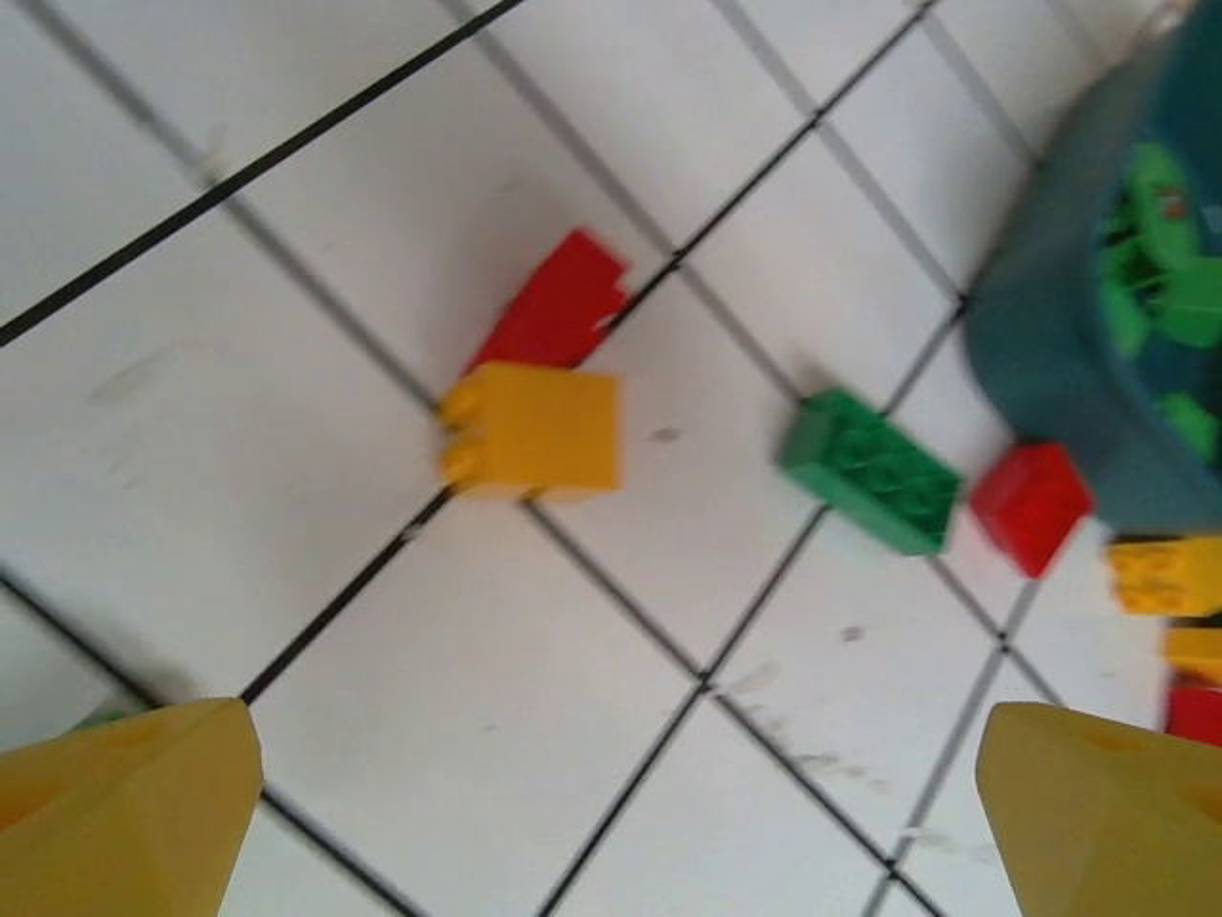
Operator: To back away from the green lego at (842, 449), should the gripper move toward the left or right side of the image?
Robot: Left
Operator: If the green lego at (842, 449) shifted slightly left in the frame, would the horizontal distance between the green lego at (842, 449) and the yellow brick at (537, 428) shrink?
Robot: Yes
